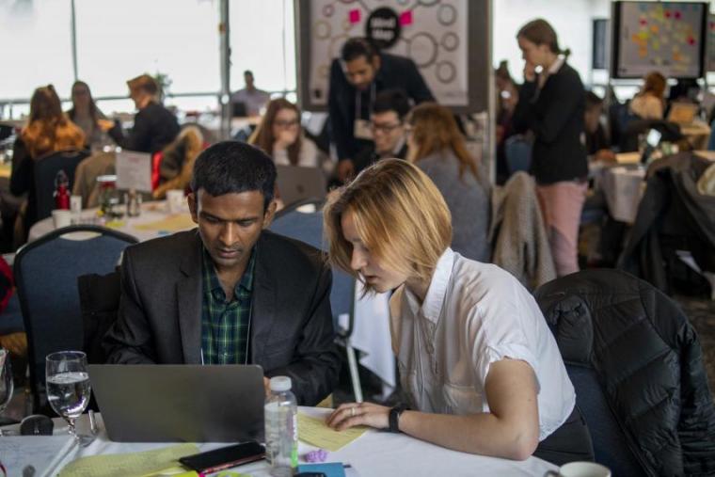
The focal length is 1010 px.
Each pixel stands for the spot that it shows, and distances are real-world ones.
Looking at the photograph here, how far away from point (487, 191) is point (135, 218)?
171 centimetres

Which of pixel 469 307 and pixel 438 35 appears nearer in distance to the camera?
pixel 469 307

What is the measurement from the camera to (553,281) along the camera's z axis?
2234mm

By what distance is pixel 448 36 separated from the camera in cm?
610

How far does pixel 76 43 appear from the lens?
7250 millimetres

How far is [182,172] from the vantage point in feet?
18.3

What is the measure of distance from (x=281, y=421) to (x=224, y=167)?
27.9 inches

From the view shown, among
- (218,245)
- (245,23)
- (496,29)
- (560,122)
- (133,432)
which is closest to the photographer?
(133,432)

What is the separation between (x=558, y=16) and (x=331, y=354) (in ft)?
44.3

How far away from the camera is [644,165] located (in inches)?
270

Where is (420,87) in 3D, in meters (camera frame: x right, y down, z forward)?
(0.39, -0.93, 6.22)

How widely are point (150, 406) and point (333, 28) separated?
16.0ft

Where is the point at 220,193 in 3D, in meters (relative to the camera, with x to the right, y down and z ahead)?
(-0.30, -0.10, 2.24)

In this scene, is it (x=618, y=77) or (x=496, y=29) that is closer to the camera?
(x=618, y=77)

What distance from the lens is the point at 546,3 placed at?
49.5ft

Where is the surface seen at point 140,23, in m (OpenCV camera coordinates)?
(-1.58, -1.57, 7.36)

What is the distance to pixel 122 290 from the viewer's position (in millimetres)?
2369

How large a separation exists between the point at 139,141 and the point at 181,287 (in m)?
4.55

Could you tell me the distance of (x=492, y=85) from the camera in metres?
6.16

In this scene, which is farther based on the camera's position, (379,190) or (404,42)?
(404,42)

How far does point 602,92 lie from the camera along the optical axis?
1479cm

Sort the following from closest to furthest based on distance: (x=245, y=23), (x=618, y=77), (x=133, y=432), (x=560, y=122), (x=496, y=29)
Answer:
(x=133, y=432)
(x=560, y=122)
(x=245, y=23)
(x=618, y=77)
(x=496, y=29)

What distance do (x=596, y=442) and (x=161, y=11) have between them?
5.93 metres
